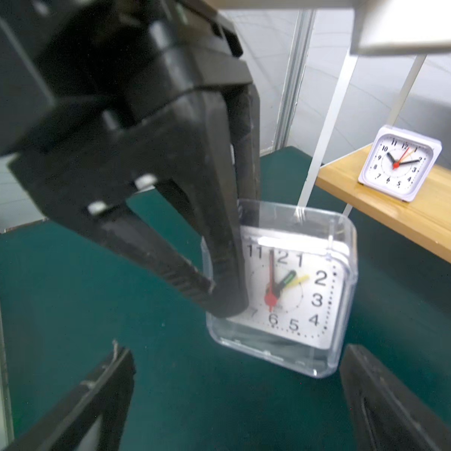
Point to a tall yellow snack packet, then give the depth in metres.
Tall yellow snack packet not visible.
